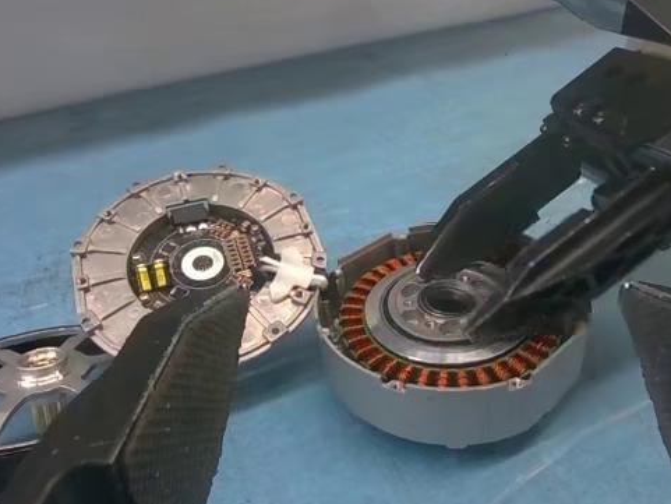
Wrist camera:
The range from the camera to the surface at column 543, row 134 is 7.6in.
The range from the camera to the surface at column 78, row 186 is 16.3in.
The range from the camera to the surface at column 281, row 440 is 7.3in.
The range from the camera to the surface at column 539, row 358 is 6.6in.
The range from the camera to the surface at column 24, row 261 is 12.9in.
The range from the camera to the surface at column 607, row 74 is 6.6in.
